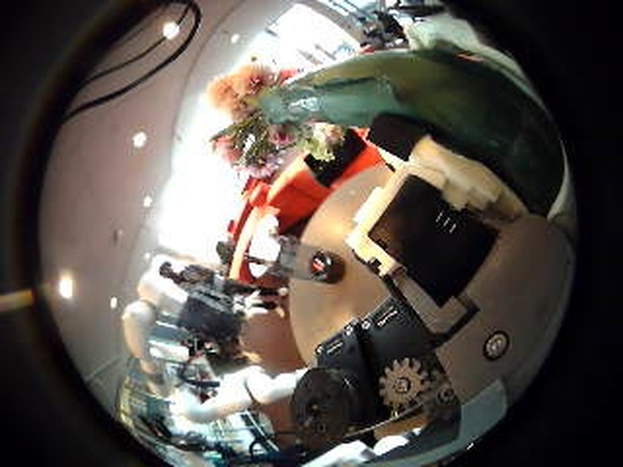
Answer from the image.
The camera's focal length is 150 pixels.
(1) How much distance lies between the surface at x=285, y=265 and the surface at x=279, y=312, point to point? A rough figure will do. Spell it out.
Solution: one hundred ninety-five centimetres
(2) How much distance lies between the surface at x=265, y=320 and the surface at x=357, y=292, point to point? A rough figure will do. Spell it out.
Solution: two hundred forty centimetres
(3) How much distance lies between the surface at x=365, y=156 and the surface at x=230, y=292, point to point? A rough figure will do. Spell it out.
Solution: one hundred eighty-eight centimetres
(4) Is the surface at x=230, y=292 at less than 300 centimetres from the camera? Reply YES or NO.
Solution: YES
(5) In this image, which is closer: the surface at x=357, y=292 or the surface at x=365, y=156?
Solution: the surface at x=357, y=292
(6) Tell me if the surface at x=279, y=312 is beyond 400 centimetres from the camera. Reply YES or NO.
Solution: NO
(7) The surface at x=351, y=207 is how far from the camera? A rough figure will do. Spell it out.
Solution: fifty-nine centimetres
(8) What's farther from the viewpoint: the surface at x=285, y=265 or the surface at x=265, y=320?
Solution: the surface at x=265, y=320
